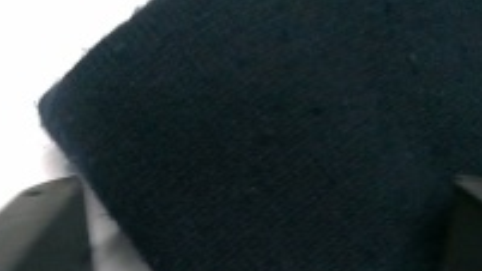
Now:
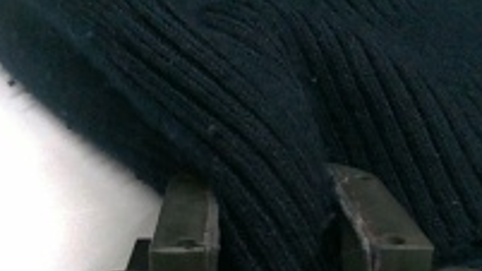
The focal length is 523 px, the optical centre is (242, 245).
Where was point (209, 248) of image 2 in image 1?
moved
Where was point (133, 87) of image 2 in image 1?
moved
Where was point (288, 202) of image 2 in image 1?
moved
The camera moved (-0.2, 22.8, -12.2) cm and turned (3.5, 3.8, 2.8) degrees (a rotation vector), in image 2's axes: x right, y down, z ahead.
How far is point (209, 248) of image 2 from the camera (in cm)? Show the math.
Same point in image 1: it moved, so can't triangulate
Depth by eye ≈ 8.1 cm
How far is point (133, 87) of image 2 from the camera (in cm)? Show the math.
Same point in image 1: it moved, so can't triangulate
Depth by eye ≈ 10.5 cm
